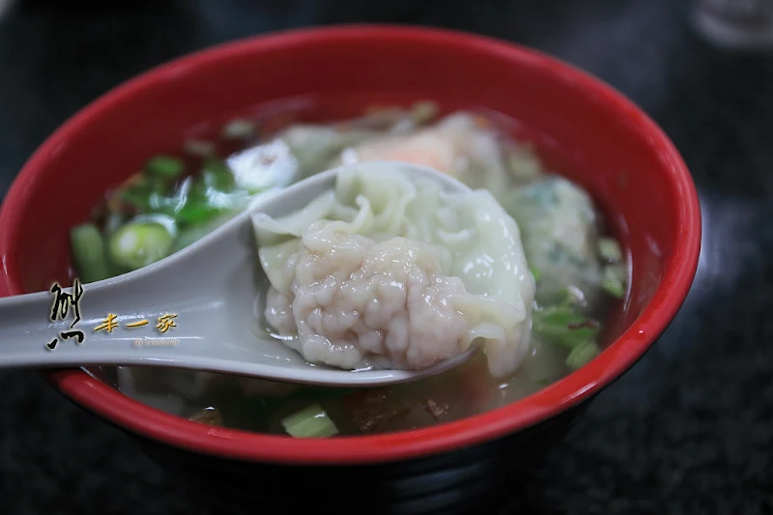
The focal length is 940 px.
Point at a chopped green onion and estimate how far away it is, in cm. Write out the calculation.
Pixel: (139, 244)
Edges: (109, 252), (172, 238)
Size in pixels = sqrt((172 - 109)^2 + (252 - 238)^2) = 65 px
True size ≈ 1.5 cm
Depth = focal length * true size / size in pixels = 940 * 1.5 / 65 = 21.7 cm
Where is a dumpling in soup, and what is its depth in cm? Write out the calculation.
Pixel: (398, 276)
Edges: (261, 263), (533, 288)
Size in pixels = sqrt((533 - 261)^2 + (288 - 263)^2) = 273 px
True size ≈ 5.5 cm
Depth = focal length * true size / size in pixels = 940 * 5.5 / 273 = 18.9 cm
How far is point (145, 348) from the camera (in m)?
0.180
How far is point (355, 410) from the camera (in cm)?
19.4
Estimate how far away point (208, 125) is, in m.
0.258
